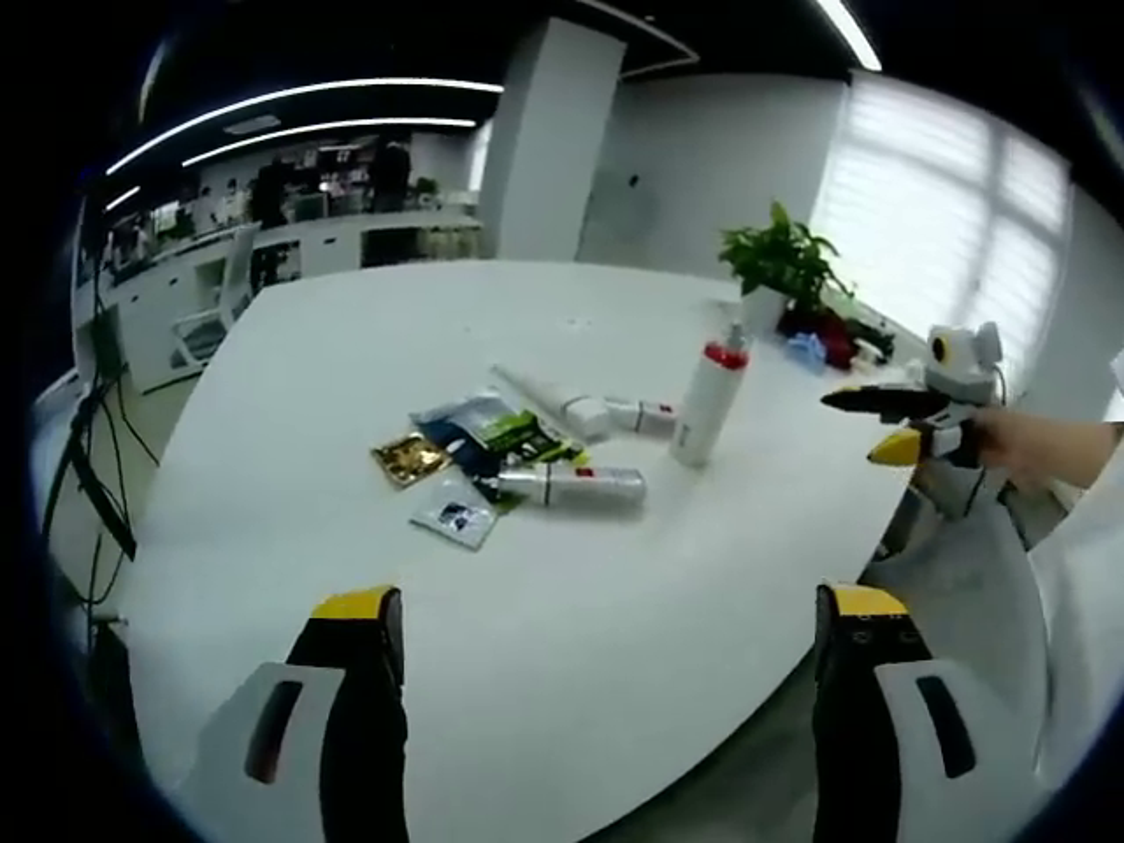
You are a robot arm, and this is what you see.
Towing the potted plant at (782, 267) and the white bottle at (720, 373) away from the lens together, is the potted plant at (782, 267) the trailing one?
(A) yes
(B) no
Answer:
B
Which side edge of the image, right or left, would the potted plant at (782, 267) reach first if pushed sideways along the shortest route out?
(A) right
(B) left
Answer:
A
